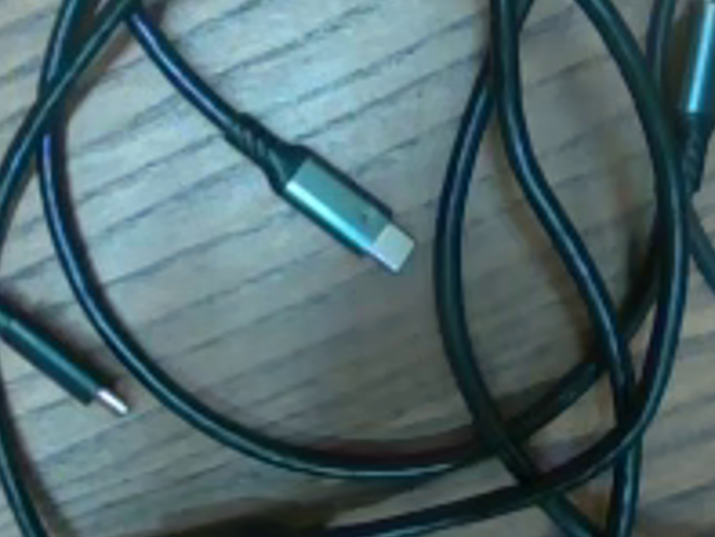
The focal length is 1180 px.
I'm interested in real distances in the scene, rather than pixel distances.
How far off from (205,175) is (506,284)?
0.064 m

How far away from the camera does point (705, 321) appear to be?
0.787 feet

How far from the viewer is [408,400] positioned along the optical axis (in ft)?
0.791

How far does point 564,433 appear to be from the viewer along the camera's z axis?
241mm

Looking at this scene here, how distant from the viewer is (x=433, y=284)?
0.785 feet

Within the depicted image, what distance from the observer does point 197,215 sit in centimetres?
23.9

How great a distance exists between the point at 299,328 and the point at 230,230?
2.4cm

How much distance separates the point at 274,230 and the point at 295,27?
0.136ft

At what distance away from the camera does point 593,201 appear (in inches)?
9.39

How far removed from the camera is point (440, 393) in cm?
24.1

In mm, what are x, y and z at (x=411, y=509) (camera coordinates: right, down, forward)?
(10, 47, 243)

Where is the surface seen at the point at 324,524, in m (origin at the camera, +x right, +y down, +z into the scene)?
(-0.007, 0.051, 0.243)

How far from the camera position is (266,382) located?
24.1 cm

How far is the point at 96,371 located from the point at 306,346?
4.3cm

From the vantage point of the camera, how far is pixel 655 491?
242 mm

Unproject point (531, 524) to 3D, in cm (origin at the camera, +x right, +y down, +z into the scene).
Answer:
(3.3, 4.9, 24.2)

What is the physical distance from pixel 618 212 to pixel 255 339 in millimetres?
76

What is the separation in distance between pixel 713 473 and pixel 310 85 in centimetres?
10.9
